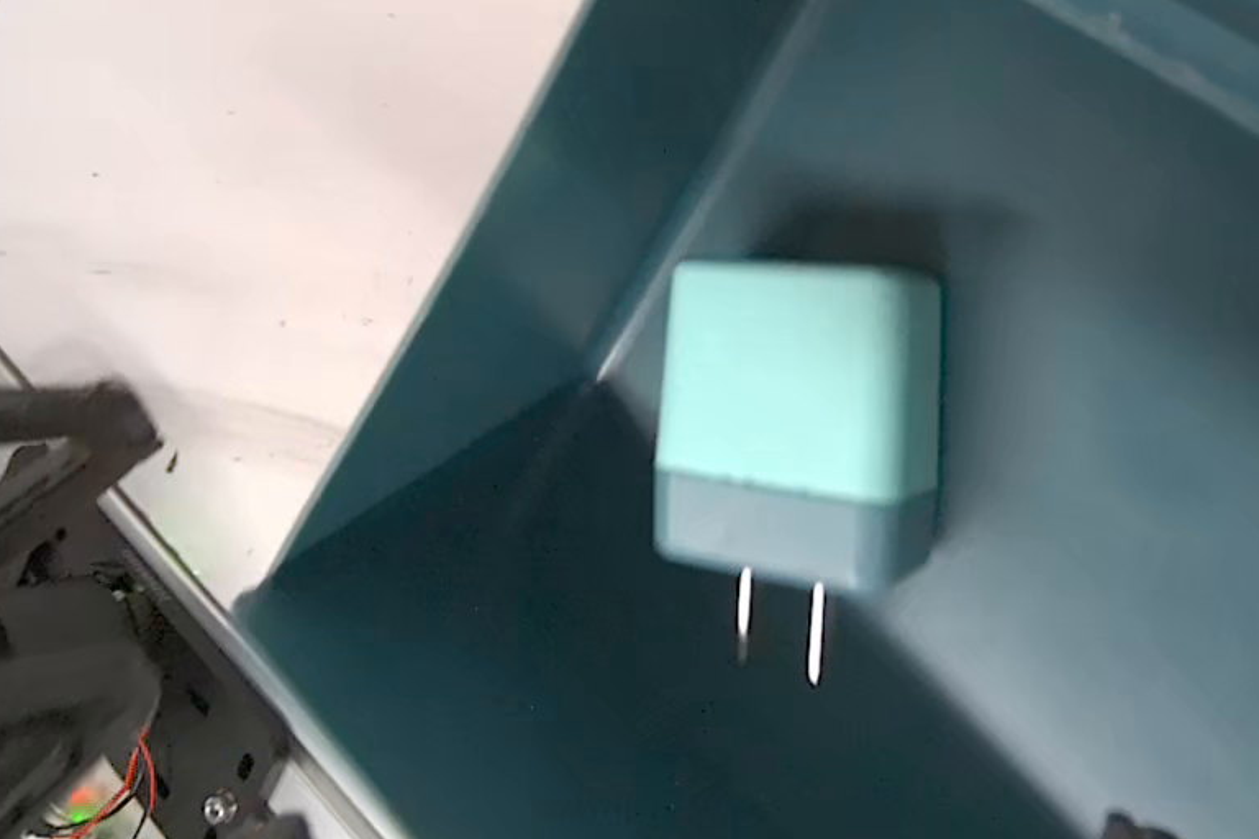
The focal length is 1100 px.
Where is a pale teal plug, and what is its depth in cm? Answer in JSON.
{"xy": [794, 430], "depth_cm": 16.8}
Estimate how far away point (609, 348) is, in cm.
21.0
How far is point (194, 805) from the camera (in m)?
0.45
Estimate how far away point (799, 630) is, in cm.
19.1
